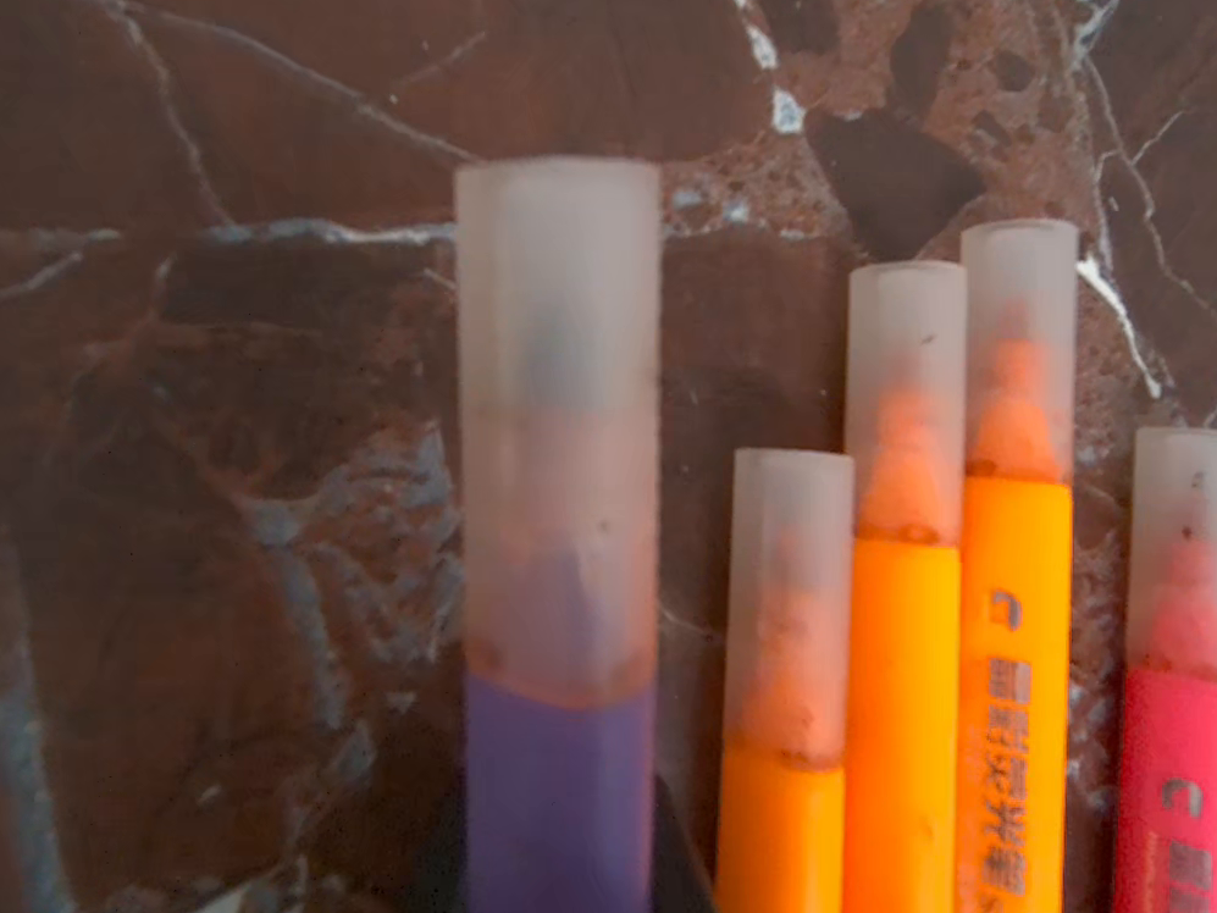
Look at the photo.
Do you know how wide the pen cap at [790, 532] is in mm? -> A gripper closing on the pen cap at [790, 532] needs an opening of about 15 mm.
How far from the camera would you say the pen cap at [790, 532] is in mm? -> The z-distance from the camera to the pen cap at [790, 532] is 102 mm.
